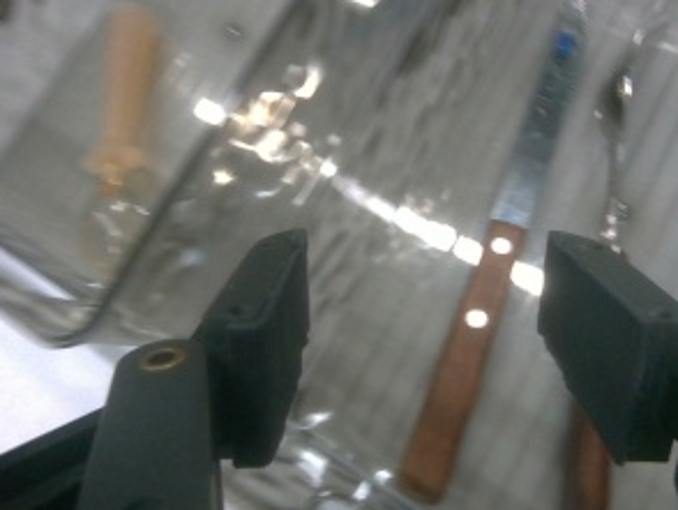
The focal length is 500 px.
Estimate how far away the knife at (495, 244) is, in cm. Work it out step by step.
Physical size: about 1.4 cm
Edge pixels: (482, 240), (519, 252)
Size in the image = sqrt((519 - 482)^2 + (252 - 240)^2) = 39 px
Distance from the camera = focal length * physical size / size in the image = 500 * 1.4 / 39 = 17.9 cm
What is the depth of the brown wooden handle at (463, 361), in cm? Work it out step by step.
Physical size: about 1.5 cm
Edge pixels: (441, 354), (482, 368)
Size in the image = sqrt((482 - 441)^2 + (368 - 354)^2) = 43 px
Distance from the camera = focal length * physical size / size in the image = 500 * 1.5 / 43 = 17.4 cm
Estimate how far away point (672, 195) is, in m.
0.186
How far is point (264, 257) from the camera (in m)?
0.089
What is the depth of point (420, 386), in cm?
18.2
